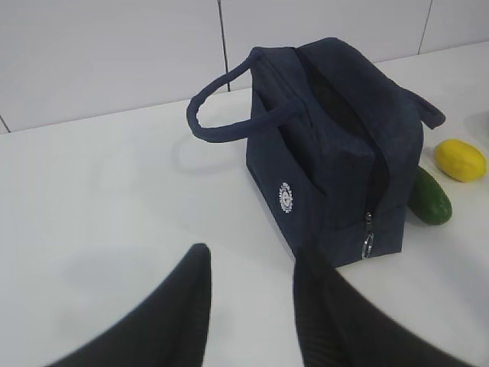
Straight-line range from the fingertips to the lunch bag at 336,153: 0.230 m.
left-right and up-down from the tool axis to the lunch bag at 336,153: 0.077 m to the right, 0.028 m down.
